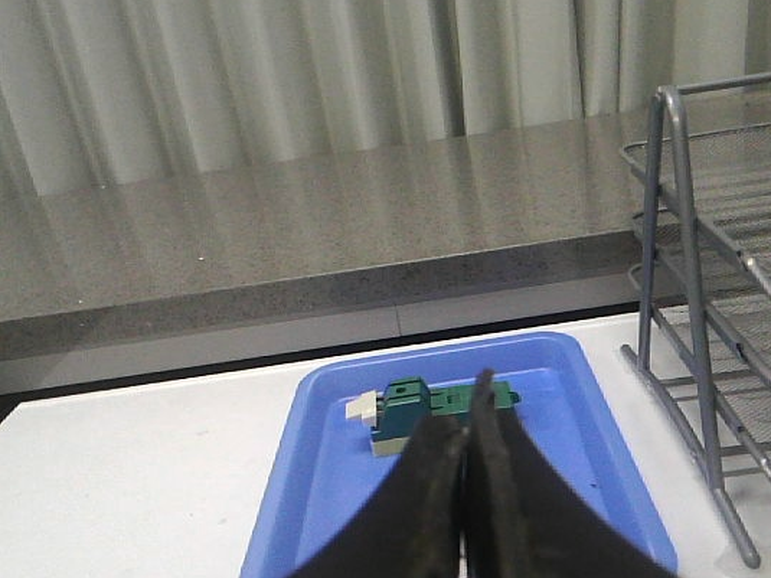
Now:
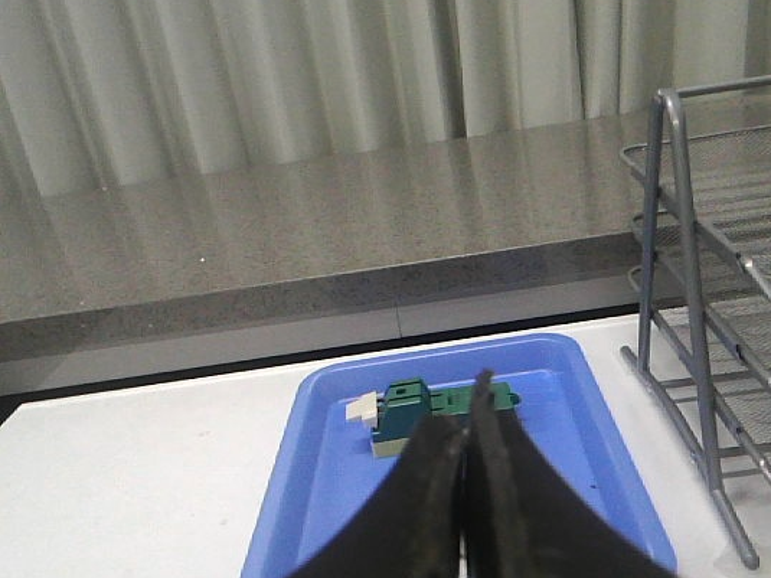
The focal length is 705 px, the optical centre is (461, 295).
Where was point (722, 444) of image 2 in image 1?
[723, 443]
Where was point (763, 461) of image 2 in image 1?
[764, 460]
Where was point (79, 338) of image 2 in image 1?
[78, 336]
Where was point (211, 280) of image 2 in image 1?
[209, 278]
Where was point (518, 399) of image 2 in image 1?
[517, 398]
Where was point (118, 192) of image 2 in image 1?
[116, 191]
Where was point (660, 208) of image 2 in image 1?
[661, 206]
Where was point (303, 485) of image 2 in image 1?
[302, 484]
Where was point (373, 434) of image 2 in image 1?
[373, 433]
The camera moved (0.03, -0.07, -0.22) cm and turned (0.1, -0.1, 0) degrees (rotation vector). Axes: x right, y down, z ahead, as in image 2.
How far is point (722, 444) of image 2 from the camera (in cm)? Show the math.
Match in image 1: (723, 443)
Lens distortion: small
With the camera's turn undone = (723, 443) rotated by (-0.1, 0.1, 0) degrees = (724, 444)
Shift in x = 724 - 722 = 2 px, too small to triangulate
Depth by eye ~ 51.7 cm
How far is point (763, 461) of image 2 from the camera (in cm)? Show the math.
Match in image 1: (764, 460)
Lens distortion: small
With the camera's turn undone = (764, 460) rotated by (-0.1, 0.1, 0) degrees = (766, 461)
Shift in x = 766 - 763 = 3 px, too small to triangulate
Depth by eye ~ 41.3 cm
